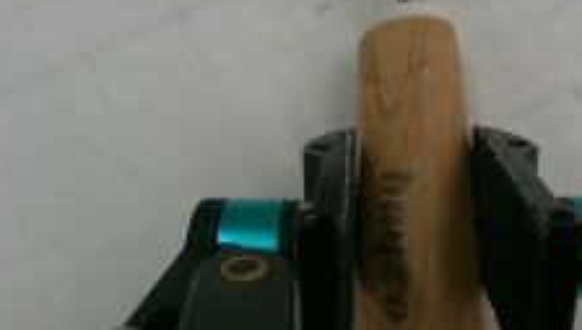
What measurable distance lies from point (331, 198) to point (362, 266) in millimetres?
16

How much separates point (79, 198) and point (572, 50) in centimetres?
11.3

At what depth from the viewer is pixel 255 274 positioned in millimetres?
66

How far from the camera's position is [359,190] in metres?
0.090

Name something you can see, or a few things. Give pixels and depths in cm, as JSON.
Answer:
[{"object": "wooden handle", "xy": [409, 89], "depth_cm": 9.1}]

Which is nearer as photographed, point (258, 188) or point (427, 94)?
point (427, 94)

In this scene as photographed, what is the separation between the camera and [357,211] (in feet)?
0.293

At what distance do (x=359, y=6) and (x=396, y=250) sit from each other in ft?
0.231

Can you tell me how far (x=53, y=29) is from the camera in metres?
0.141

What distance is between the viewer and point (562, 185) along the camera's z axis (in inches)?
4.38

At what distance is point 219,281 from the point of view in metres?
0.065

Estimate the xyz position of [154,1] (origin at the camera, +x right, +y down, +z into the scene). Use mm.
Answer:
(-32, -40, 140)

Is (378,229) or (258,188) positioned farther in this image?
(258,188)

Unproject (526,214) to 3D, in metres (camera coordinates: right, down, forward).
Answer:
(0.029, 0.006, 0.067)

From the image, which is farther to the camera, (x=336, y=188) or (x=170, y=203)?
(x=170, y=203)

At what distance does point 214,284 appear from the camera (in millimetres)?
65

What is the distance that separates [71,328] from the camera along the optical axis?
116mm
